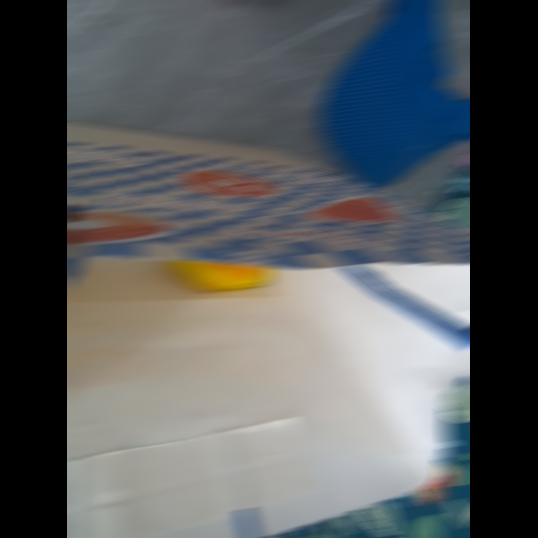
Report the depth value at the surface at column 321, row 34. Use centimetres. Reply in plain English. Roughly 33cm from the viewpoint.
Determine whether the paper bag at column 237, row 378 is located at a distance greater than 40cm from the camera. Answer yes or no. No
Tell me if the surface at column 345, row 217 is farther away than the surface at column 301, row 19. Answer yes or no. No
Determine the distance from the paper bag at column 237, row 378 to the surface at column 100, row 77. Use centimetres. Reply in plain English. ~28cm
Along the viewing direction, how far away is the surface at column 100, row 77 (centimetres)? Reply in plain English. About 28cm from the camera.
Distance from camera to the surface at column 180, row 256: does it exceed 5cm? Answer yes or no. Yes
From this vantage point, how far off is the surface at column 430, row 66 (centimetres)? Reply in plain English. 36cm.
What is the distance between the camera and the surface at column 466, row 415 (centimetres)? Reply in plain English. About 45cm from the camera.
